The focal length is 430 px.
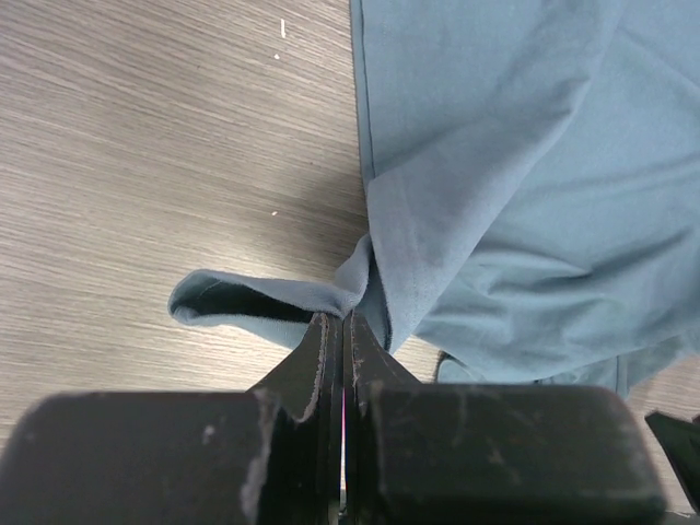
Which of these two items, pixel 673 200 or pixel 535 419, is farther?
pixel 673 200

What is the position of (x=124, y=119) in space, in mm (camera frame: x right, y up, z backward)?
(-140, 89, -262)

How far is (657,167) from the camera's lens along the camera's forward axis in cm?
37.8

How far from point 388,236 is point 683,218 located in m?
0.322

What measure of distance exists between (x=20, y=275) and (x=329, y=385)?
276 millimetres

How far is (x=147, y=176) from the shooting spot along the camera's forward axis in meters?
0.273

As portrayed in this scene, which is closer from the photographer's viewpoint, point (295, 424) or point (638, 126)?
point (295, 424)

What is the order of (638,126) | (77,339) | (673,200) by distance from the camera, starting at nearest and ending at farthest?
1. (77,339)
2. (638,126)
3. (673,200)

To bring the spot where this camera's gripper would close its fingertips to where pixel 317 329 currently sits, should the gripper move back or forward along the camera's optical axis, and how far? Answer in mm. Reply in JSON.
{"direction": "back", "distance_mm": 32}

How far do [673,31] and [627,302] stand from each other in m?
0.229

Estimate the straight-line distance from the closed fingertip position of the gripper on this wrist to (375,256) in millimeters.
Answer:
101

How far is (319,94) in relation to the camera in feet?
0.949

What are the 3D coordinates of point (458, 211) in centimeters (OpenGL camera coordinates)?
(7.3, 3.6, -29.0)

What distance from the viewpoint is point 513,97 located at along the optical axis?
0.325 m

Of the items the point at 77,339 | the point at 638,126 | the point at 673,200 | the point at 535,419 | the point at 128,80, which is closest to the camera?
the point at 535,419

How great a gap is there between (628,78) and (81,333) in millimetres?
459

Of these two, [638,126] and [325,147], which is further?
[638,126]

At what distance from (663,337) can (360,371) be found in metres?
0.437

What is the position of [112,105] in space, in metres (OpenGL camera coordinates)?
(-0.145, 0.097, -0.259)

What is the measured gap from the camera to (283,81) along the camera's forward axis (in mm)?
281

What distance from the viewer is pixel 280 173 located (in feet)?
0.967

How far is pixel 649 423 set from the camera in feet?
1.173

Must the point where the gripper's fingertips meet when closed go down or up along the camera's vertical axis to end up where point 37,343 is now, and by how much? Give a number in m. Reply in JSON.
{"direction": "down", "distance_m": 0.034}

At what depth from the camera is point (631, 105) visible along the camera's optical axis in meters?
0.356

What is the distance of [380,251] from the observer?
0.249 m

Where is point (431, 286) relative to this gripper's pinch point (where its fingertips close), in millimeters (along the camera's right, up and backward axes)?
(50, 6, -99)

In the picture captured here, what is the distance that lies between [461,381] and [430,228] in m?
0.153
